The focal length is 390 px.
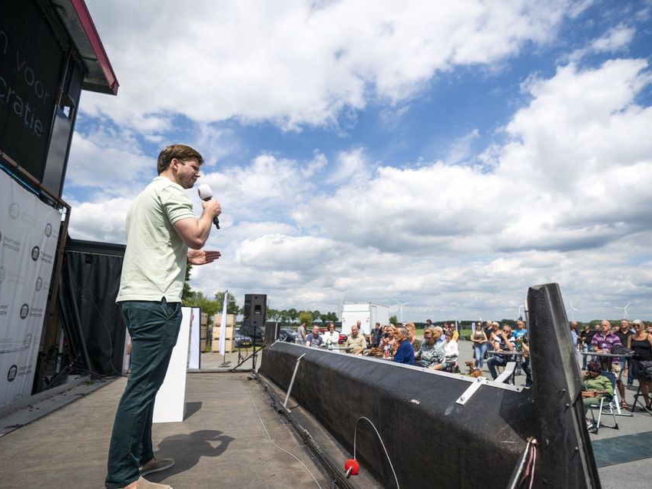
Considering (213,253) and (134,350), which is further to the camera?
(213,253)

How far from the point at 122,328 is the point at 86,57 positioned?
20.0ft

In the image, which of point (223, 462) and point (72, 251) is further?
point (72, 251)

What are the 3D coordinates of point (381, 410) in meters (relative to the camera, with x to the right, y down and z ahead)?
(0.34, 1.00, 2.35)

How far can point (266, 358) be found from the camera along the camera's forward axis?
7834mm

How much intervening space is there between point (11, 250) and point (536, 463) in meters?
6.84

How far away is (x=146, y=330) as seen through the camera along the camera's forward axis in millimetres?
2210

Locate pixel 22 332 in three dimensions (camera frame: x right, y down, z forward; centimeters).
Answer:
(-464, 136, 627)

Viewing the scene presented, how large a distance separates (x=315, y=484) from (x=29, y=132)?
725 cm

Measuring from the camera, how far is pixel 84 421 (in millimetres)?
4601

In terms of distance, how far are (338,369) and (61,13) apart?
8198 mm

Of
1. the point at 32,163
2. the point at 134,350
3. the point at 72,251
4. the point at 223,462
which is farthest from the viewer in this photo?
the point at 72,251

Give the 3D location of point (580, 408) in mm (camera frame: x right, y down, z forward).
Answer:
(821, 528, 1223)

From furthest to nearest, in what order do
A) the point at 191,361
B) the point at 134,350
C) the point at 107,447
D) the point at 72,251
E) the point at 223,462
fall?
the point at 191,361 > the point at 72,251 > the point at 107,447 > the point at 223,462 > the point at 134,350

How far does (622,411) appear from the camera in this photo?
659 cm

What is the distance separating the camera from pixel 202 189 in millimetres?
2921

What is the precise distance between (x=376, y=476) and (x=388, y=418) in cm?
42

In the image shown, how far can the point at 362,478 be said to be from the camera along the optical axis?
2391 mm

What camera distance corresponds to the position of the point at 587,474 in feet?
3.83

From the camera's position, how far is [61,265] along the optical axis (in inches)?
337

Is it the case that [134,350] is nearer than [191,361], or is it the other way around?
[134,350]

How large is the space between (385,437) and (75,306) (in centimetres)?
914

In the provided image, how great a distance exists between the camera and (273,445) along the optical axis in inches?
129
